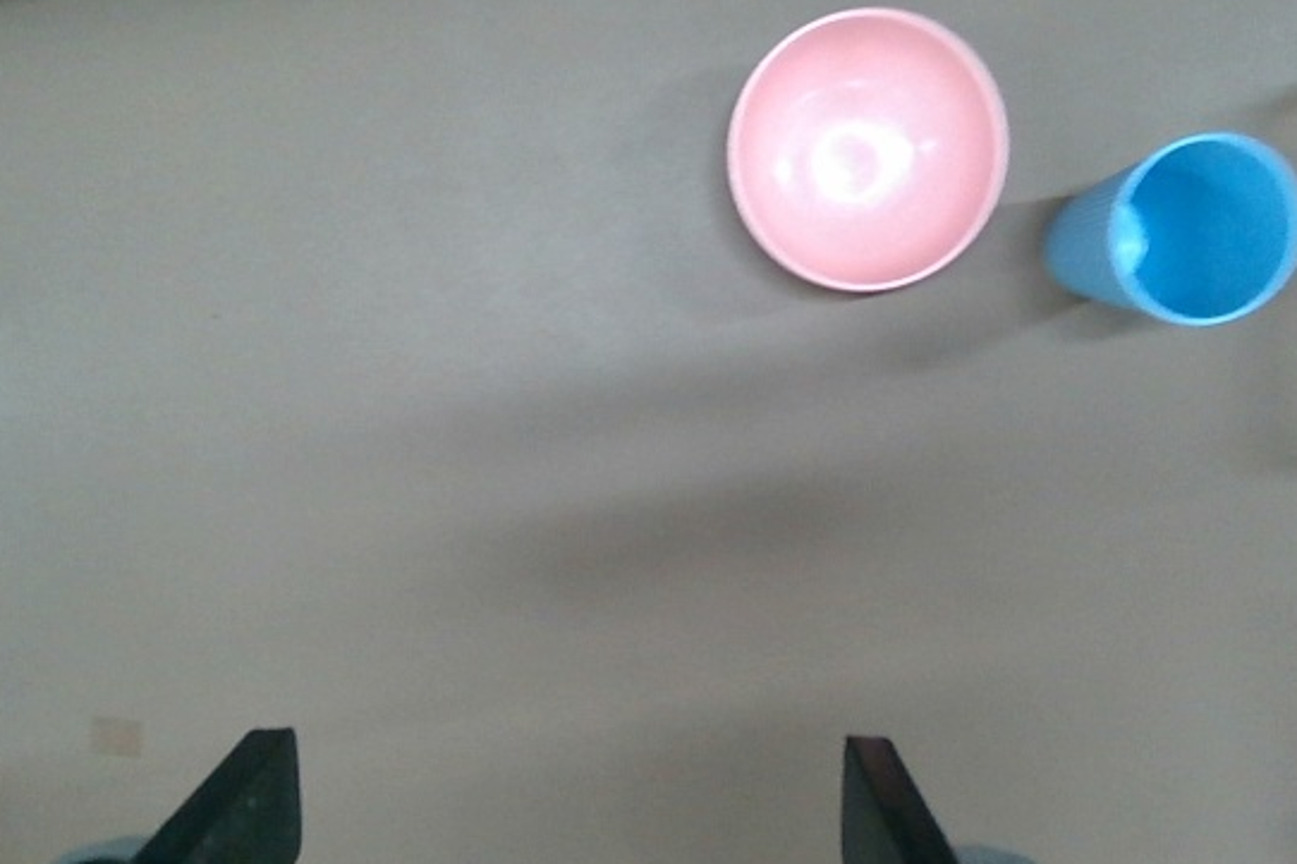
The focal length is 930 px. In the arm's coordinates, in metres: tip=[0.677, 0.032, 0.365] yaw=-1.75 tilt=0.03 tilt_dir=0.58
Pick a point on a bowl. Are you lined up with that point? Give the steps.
Bowl: pixel (869, 140)
Where the gripper would land: (629, 462)
Offset right in the image: about 0.130 m
Offset up in the image: about 0.175 m
Image right, in the arm's axes = (cos(yaw), sin(yaw)) = (cos(-1.75), sin(-1.75)) = (-0.178, -0.984)
Image up, in the arm's axes = (-sin(yaw), cos(yaw)) = (0.984, -0.178)
Move = offset right * image right + offset up * image up = 0.130 * (-0.178, -0.984) + 0.175 * (0.984, -0.178) = (0.149, -0.159) m
New position = tip + move = (0.677, 0.032) + (0.149, -0.159) = (0.826, -0.127) m
Distance to move = sqrt(0.149^2 + (-0.159)^2) = 0.218 m
Lined up (within 0.02 m)? 0.218 >= 0.02, so no
